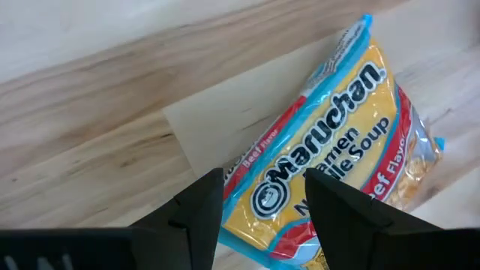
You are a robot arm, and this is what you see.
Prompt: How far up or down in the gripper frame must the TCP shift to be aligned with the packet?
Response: Up by 1.4cm

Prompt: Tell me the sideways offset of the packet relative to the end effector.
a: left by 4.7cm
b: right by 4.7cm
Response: b: right by 4.7cm

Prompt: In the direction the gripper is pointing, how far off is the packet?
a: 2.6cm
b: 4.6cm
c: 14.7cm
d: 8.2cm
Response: a: 2.6cm

